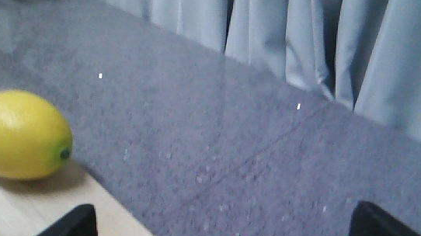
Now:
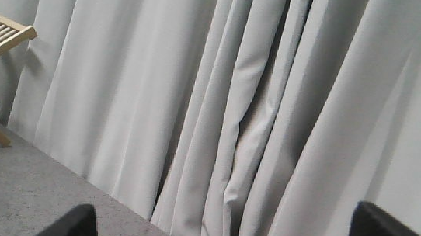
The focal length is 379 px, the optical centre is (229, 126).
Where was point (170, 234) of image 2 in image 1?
[249, 62]
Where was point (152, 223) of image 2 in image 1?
[227, 55]
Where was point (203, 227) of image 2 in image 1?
[288, 45]
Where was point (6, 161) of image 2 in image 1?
[59, 10]
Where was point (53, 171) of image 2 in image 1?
[110, 15]
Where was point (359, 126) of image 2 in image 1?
out of view
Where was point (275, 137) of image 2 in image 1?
out of view
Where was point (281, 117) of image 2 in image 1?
out of view
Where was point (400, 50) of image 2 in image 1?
out of view
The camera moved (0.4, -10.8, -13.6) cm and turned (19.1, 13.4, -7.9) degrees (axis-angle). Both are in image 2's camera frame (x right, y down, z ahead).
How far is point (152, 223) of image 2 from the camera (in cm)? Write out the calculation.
Match in image 1: (227, 55)
Lens distortion: small
Corrected for the turn = (227, 55) rotated by (-19.1, -13.4, 7.9) degrees = (138, 177)
Parallax in y = 177 − 223 = -46 px
Pixels from centre = 177 − 126 = 51 px
Depth = (focal length × move down − pixels from centre × move ahead) ÷ parallax = (379 × (-10.8) − 51 × (-13.6)) ÷ (-46) = (-4093.2 − (-693.6)) ÷ (-46) = -3399.6 ÷ (-46) = 73.9 cm
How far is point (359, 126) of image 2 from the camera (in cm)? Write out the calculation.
Match in image 1: out of view, so can't triangulate
Estimated depth ≈ 56.2 cm
